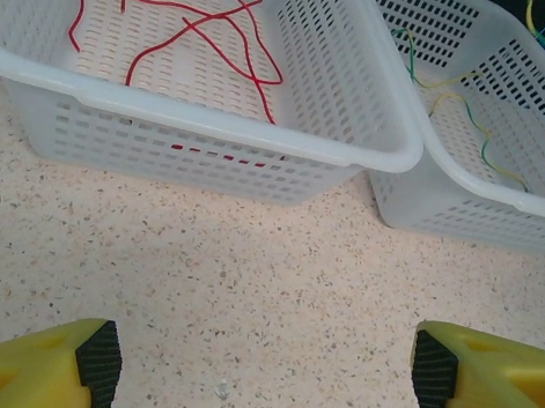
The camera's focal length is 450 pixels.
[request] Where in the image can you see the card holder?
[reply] I can't spot any card holder.
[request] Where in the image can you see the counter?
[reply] (234, 283)
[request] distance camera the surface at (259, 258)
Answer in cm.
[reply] 31.4 cm
